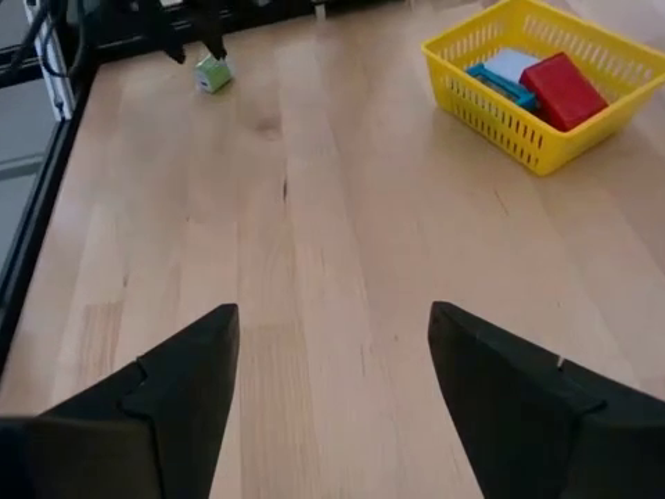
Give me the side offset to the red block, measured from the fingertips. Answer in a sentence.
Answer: That's 0.198 meters right.
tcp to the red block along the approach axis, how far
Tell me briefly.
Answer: Still 0.263 meters.
